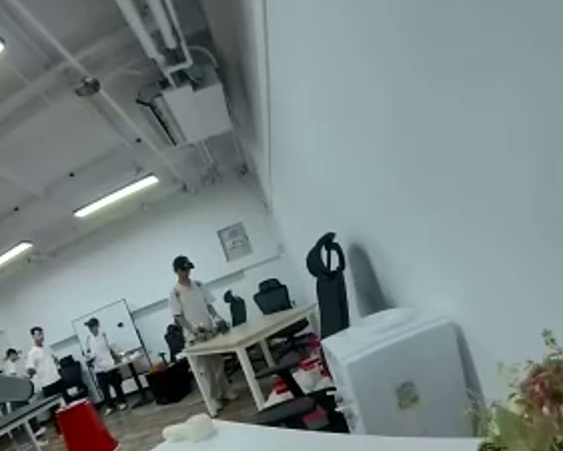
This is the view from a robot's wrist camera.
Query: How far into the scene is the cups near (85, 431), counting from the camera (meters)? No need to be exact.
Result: 0.28 m
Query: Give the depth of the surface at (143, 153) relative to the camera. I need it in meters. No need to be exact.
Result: 4.16 m
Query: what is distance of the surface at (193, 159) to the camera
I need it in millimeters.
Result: 4568 mm
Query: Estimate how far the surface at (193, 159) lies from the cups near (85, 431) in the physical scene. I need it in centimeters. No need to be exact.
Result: 459 cm
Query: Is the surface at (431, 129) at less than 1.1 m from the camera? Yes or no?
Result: yes
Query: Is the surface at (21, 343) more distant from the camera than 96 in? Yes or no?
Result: yes
